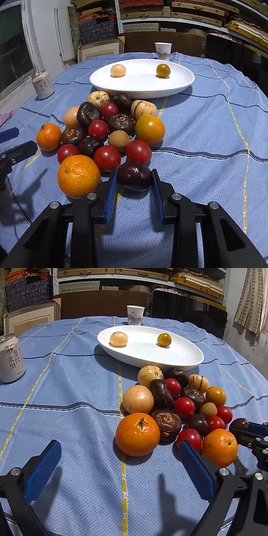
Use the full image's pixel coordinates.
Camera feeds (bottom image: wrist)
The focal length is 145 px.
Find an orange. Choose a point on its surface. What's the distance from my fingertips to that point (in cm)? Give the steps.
Where the fingertips would meet: at (119, 439), depth: about 13.1 cm
Orange: at (137, 433), depth: about 12.9 cm
Forward = object depth - fingertip depth = 12.9 - 13.1 = -0.2 cm
Right of the fingertips: about 1.7 cm
Down from the fingertips: about -0.5 cm
Distance = sqrt(forward^2 + right^2 + down^2) = sqrt((-0.2)^2 + 1.7^2 + (-0.5)^2) = 1.8 cm
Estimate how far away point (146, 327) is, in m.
0.402
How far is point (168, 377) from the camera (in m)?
0.225
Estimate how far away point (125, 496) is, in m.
0.112
